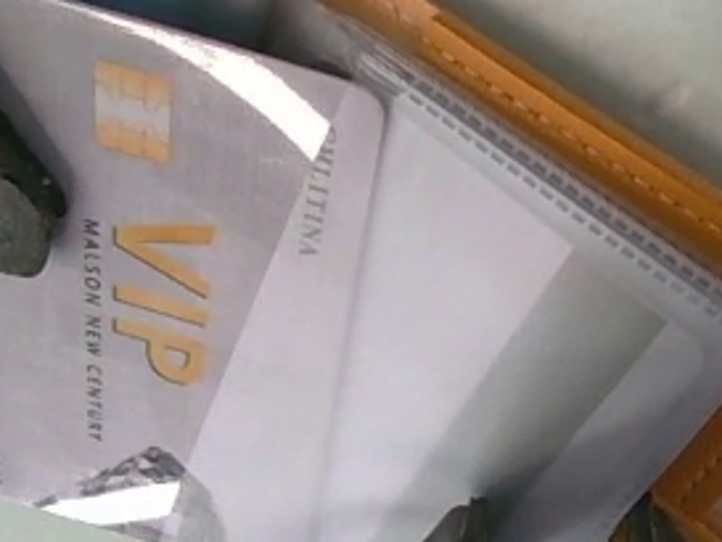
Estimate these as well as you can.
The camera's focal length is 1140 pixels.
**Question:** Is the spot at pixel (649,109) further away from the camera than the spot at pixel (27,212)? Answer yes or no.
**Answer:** no

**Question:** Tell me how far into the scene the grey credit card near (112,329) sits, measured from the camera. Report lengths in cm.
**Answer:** 15.7 cm

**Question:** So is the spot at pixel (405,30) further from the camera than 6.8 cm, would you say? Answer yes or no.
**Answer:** yes

